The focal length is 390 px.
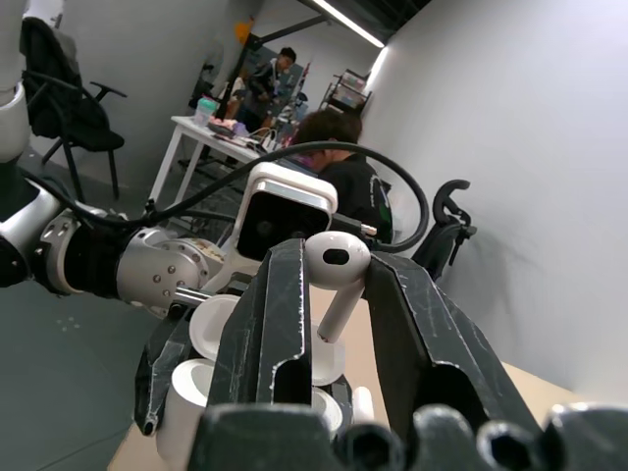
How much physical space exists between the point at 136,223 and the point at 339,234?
212mm

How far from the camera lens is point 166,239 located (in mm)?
278

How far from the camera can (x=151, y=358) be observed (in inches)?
5.08

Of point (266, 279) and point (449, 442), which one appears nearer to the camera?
point (449, 442)

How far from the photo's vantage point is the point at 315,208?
0.188m

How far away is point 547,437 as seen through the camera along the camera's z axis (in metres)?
0.048

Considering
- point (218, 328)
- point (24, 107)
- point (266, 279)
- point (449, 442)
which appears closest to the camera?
point (449, 442)

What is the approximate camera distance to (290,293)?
0.070 meters

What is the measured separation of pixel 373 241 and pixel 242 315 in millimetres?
164

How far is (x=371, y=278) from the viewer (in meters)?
0.097

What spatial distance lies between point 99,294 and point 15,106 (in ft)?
0.454

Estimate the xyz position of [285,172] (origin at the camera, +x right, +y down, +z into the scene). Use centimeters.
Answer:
(-1.2, -3.1, 19.3)

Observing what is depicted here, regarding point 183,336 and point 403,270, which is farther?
point 183,336

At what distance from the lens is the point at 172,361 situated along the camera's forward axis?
0.424 feet

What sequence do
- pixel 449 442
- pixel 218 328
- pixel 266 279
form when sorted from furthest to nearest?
pixel 218 328
pixel 266 279
pixel 449 442

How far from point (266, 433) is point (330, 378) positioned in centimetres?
10.6

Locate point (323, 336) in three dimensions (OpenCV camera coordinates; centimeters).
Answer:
(0.5, 3.3, 12.7)

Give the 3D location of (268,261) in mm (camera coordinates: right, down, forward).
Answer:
(-9, 6, 84)

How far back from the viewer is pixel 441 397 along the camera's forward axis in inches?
2.43

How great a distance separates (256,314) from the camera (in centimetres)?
6.7

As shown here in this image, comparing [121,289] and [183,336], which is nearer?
[183,336]

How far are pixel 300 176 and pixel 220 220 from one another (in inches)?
3.90
